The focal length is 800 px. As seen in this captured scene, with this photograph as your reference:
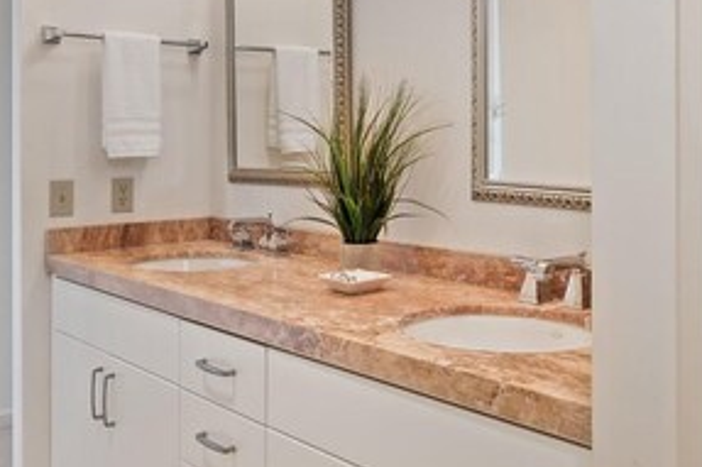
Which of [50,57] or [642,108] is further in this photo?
[50,57]

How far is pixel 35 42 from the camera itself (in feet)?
8.75

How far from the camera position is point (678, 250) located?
2.77 ft

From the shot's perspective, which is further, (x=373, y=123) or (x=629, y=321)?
(x=373, y=123)

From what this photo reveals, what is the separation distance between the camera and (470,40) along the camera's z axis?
1.97 m

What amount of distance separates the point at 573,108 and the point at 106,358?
1458 millimetres

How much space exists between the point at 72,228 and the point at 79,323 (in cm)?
37

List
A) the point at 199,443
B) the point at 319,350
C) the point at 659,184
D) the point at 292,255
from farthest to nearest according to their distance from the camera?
the point at 292,255
the point at 199,443
the point at 319,350
the point at 659,184

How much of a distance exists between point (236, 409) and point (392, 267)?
0.60 meters

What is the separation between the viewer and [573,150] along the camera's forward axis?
1.78m

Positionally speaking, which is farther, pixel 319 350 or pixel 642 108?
pixel 319 350

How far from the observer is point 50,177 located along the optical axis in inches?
108

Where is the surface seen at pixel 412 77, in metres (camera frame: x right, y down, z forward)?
(0.17, -0.43, 2.17)

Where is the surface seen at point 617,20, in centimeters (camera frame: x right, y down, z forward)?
(31, -25, 88)

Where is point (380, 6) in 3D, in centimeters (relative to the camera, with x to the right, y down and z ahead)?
(8, -65, 226)

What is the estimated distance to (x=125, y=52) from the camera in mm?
2748

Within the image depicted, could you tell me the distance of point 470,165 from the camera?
6.62 feet

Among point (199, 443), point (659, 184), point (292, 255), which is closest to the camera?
point (659, 184)

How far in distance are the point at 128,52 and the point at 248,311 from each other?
1.34 m

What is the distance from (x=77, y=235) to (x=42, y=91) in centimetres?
47

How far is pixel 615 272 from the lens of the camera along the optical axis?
0.93 metres

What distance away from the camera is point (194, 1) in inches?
117

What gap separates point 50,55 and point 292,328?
1.55 metres
